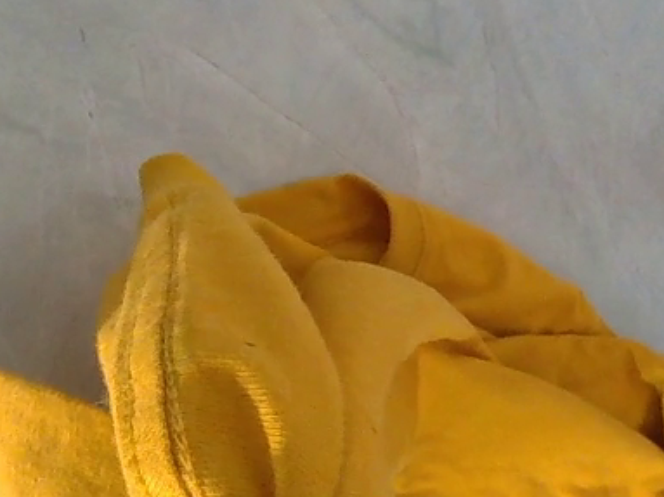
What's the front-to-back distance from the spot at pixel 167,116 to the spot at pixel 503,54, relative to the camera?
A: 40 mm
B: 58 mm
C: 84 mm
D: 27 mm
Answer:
C: 84 mm
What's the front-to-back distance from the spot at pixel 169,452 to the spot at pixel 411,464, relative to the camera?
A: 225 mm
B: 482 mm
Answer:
A: 225 mm
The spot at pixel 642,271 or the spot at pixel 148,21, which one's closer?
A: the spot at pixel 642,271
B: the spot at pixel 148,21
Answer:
B: the spot at pixel 148,21
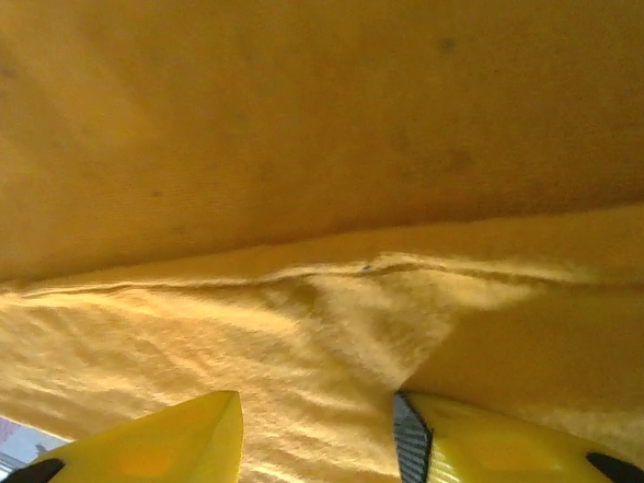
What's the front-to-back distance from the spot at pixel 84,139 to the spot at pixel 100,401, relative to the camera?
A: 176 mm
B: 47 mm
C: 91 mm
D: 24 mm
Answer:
C: 91 mm
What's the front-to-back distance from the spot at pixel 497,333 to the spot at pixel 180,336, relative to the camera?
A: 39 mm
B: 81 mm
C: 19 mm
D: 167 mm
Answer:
A: 39 mm
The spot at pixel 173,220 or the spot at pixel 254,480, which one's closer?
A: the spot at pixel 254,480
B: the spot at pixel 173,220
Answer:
B: the spot at pixel 173,220
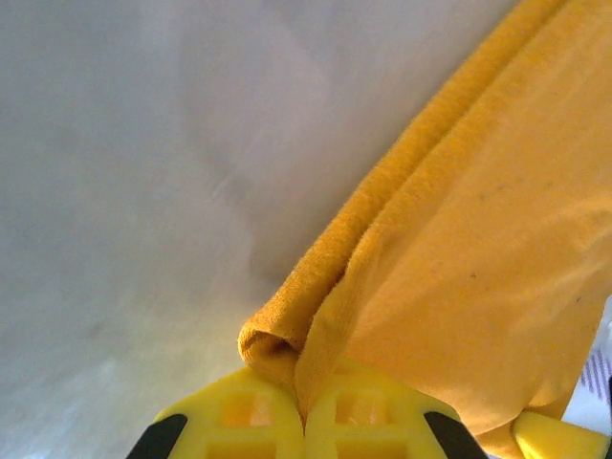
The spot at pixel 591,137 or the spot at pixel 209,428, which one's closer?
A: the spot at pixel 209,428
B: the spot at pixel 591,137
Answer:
A: the spot at pixel 209,428
